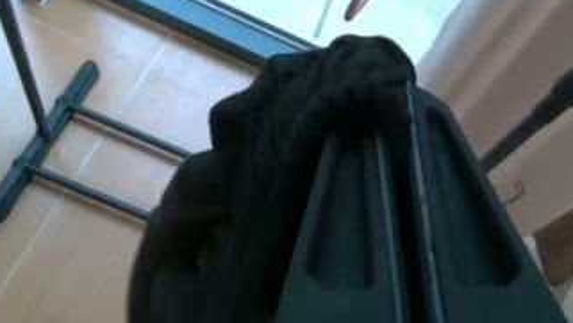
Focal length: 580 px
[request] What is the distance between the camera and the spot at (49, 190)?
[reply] About 126.4 centimeters.
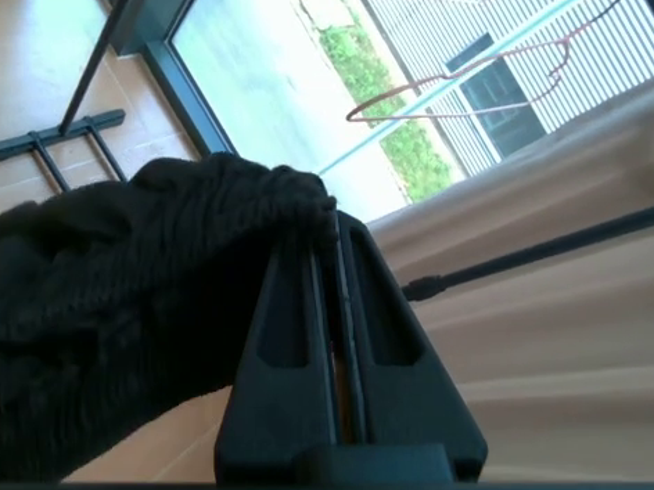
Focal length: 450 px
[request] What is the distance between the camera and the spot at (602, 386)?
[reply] About 80.0 centimeters.
